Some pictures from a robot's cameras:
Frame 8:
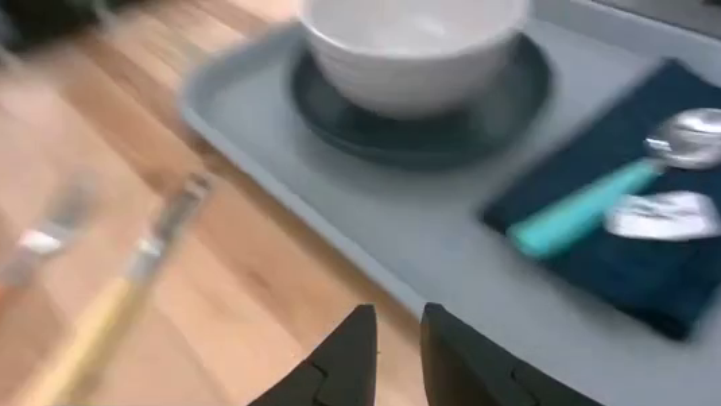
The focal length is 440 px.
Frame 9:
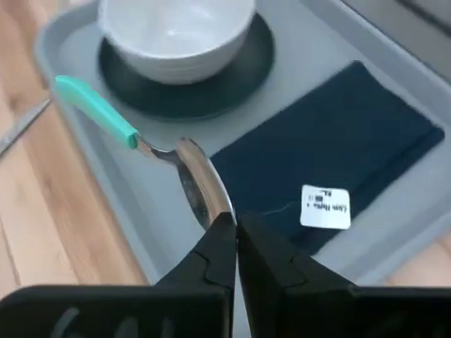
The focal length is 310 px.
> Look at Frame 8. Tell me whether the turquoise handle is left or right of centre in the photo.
Right
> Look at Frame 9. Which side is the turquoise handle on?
Left
